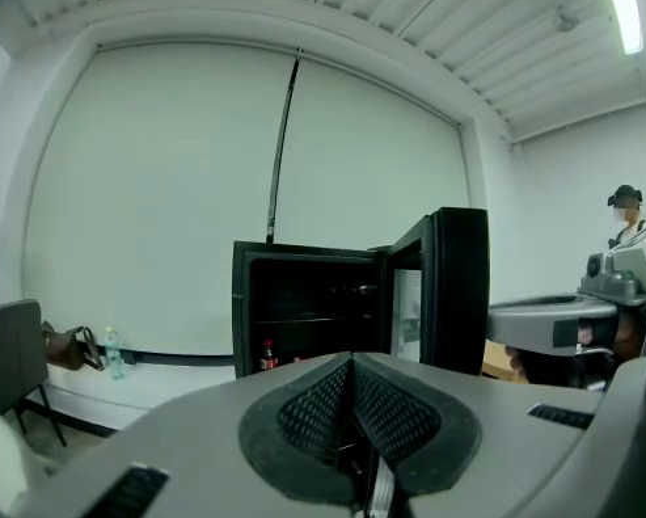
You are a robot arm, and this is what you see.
Input: Which object lies further away from the lens, the spot at (488, 100) or the door at pixel (451, 289)? Answer in a sentence.
Output: The spot at (488, 100) is more distant.
Input: Are the camera and the small red bottle at pixel (270, 356) separated by more than 300 mm?
Output: yes
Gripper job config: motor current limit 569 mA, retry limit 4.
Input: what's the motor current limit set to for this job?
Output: 569 mA
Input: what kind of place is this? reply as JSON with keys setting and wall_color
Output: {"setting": "indoor room", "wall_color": "white"}
Input: Does the spot at (320, 138) lie farther from the camera than the spot at (231, 259)?
Output: yes
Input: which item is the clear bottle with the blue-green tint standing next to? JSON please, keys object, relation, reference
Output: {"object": "clear bottle", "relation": "next to", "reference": "brown bag"}
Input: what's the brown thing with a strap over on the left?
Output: a bag
